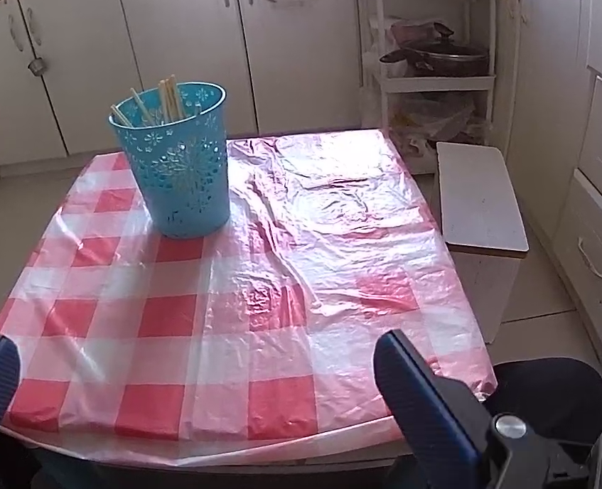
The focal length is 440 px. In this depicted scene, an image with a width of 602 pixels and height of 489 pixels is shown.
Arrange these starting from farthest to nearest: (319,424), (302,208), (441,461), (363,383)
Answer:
(302,208) > (363,383) > (319,424) > (441,461)

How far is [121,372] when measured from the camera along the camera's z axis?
366 mm

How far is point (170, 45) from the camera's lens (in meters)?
1.265

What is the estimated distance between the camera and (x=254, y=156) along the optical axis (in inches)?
26.21

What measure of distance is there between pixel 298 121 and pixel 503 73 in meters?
0.719

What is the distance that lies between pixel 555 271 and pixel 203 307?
0.968 meters

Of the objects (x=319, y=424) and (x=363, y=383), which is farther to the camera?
(x=363, y=383)

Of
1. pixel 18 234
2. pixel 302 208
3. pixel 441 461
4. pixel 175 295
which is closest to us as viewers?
pixel 441 461

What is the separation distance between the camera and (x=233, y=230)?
53.1 cm

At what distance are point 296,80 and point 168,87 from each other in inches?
37.58

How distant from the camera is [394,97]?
123.6 centimetres

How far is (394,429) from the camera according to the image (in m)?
0.316

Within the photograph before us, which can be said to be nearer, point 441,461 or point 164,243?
point 441,461

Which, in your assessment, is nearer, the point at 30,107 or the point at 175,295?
the point at 175,295

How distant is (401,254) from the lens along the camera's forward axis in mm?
478

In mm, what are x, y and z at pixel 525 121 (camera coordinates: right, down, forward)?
(631, -313, 1050)

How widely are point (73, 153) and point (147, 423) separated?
1.478 m

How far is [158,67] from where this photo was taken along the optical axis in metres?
1.309

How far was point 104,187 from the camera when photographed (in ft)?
2.027

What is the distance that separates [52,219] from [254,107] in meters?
1.003

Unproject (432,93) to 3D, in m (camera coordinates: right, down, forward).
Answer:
(0.429, -0.454, 1.270)

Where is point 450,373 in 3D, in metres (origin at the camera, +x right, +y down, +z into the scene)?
(0.132, 0.109, 0.350)

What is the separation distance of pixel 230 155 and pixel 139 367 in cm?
39.9
